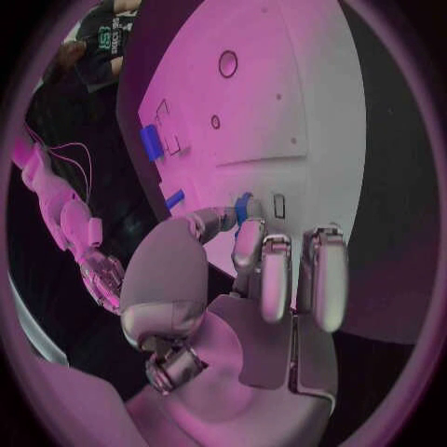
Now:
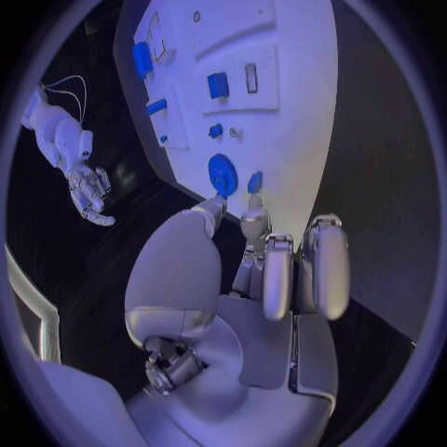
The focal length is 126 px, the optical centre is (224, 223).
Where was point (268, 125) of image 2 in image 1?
[294, 241]
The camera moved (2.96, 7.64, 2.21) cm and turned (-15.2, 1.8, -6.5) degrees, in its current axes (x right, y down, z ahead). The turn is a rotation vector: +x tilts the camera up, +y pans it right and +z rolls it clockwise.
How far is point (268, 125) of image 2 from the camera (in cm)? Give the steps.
Same point in image 1: (294, 241)
Lens distortion: too large to triangulate
Depth ≈ 11.8 cm
